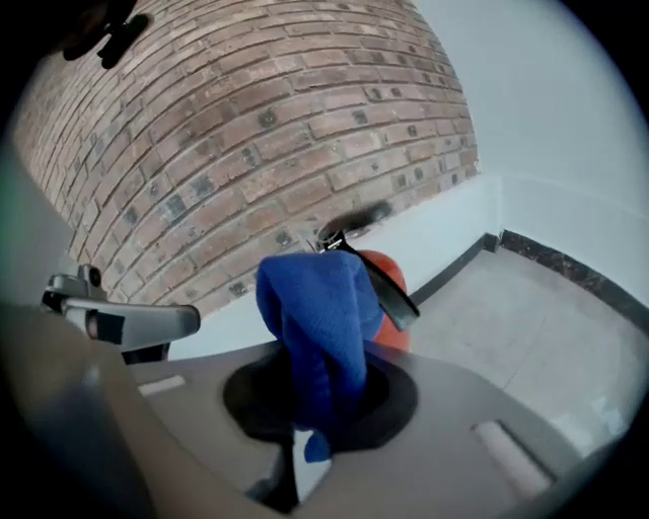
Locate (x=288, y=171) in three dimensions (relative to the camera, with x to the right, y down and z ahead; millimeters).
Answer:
(-78, -184, 292)

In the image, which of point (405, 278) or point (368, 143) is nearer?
point (368, 143)

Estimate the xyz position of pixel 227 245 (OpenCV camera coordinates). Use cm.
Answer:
(-22.3, -3.0, 31.2)

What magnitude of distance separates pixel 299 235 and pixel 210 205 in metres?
0.21

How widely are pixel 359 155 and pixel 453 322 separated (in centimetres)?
58.2

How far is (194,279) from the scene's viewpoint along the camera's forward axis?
0.31 meters

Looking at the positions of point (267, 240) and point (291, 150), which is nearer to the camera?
point (291, 150)

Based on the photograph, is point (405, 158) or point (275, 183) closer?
point (275, 183)

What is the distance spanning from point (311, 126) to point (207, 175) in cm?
24.2

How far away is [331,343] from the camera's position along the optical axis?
0.07m

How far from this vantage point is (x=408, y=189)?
15.37 inches

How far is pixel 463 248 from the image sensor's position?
0.50m

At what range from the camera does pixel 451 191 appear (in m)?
0.44

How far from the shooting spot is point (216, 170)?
0.25 m

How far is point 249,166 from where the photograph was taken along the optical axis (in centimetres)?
26.5

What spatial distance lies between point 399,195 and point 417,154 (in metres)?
0.14

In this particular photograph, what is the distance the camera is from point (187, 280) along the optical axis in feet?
1.01

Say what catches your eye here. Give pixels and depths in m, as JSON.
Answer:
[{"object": "blue cloth", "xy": [316, 319], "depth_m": 0.075}]
